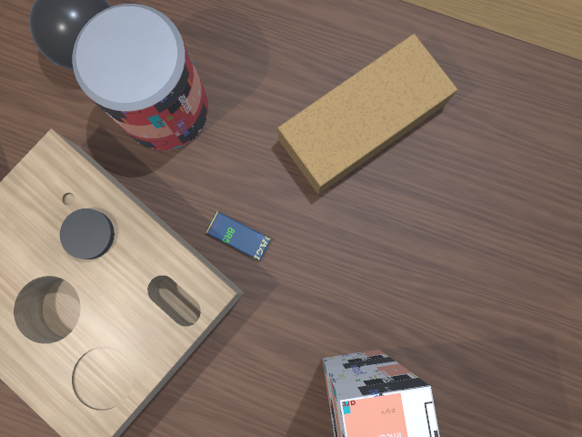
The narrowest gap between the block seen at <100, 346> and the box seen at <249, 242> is 1.6 cm.
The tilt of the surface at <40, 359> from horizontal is 0 deg.
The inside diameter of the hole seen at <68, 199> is 0.9 cm.
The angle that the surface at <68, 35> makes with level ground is 38 deg.
